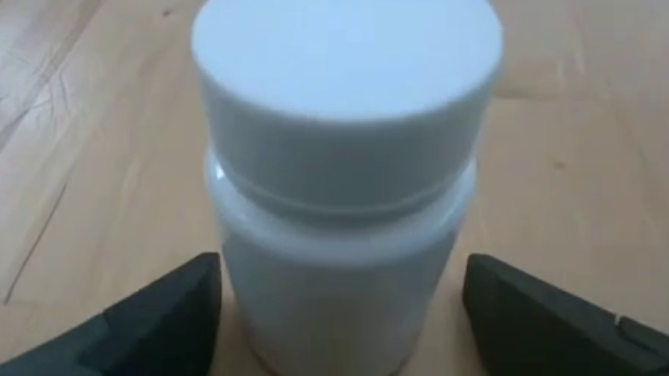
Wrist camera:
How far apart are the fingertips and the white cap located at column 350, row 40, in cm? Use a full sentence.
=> Distance from the claw tips to the white cap located at column 350, row 40 is estimated at 6.5 centimetres.
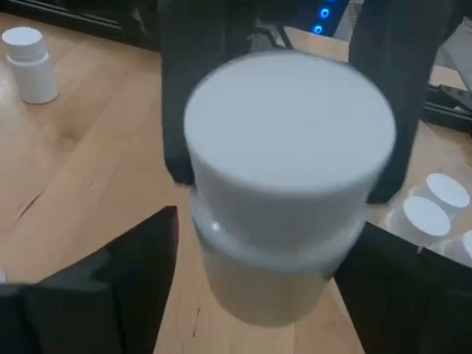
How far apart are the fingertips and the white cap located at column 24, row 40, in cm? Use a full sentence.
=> Distance from the claw tips to the white cap located at column 24, row 40 is estimated at 32.4 centimetres.
